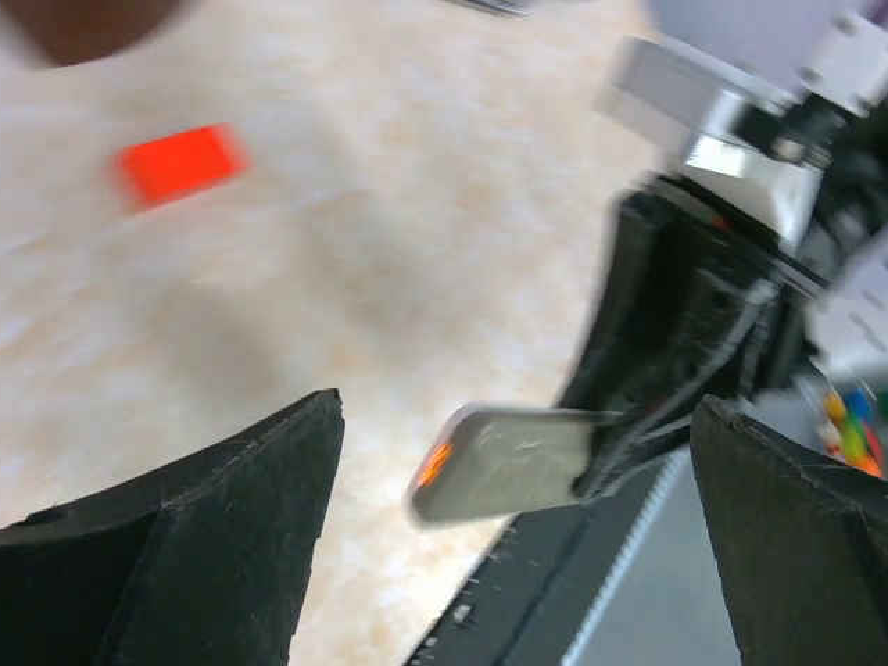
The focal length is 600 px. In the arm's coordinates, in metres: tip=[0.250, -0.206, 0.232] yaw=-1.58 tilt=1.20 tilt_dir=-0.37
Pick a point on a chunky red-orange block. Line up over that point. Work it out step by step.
Chunky red-orange block: pixel (175, 165)
Going straight down, the gripper lands at: (221, 430)
Offset right in the picture ≈ -0.041 m
Offset up in the picture ≈ 0.125 m
Picture right, in the arm's axes = (cos(yaw), sin(yaw)) = (cos(-1.58), sin(-1.58)) = (-0.009, -1.000)
Picture up, in the arm's axes = (-sin(yaw), cos(yaw)) = (1.000, -0.009)
Move = offset right × picture right + offset up × picture up = -0.041 × (-0.009, -1.000) + 0.125 × (1.000, -0.009) = (0.125, 0.040) m
Goal = tip + move = (0.250, -0.206) + (0.125, 0.040) = (0.375, -0.166) m
Length of the move = √(0.125² + 0.040²) = 0.131 m
Lined up already (within 0.02 m)? 0.131 ≥ 0.02, so no
